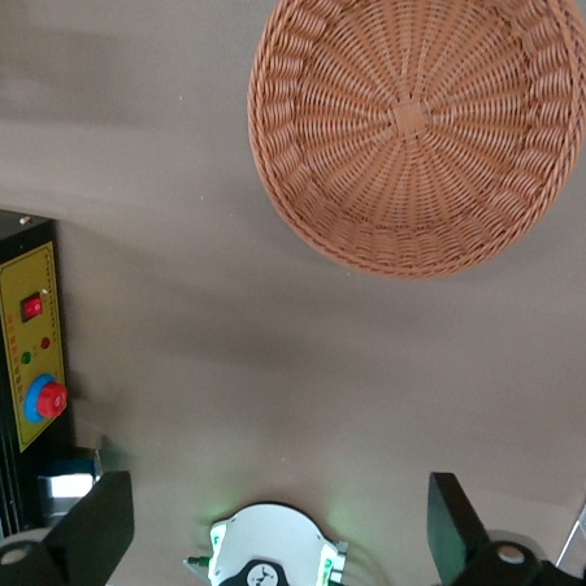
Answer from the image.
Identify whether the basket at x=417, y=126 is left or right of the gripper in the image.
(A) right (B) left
(A) right
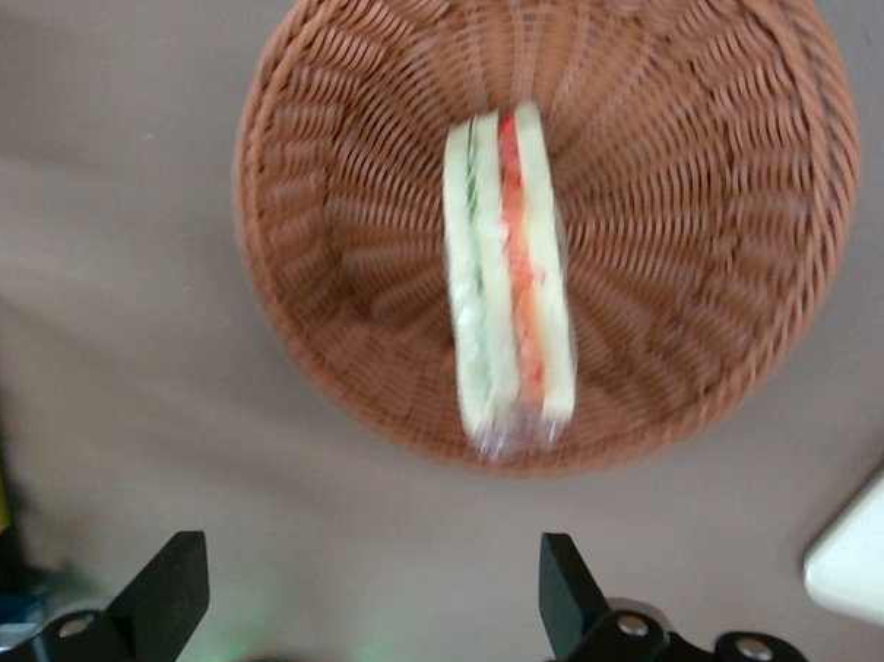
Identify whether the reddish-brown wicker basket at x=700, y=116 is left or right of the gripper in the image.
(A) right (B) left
(A) right
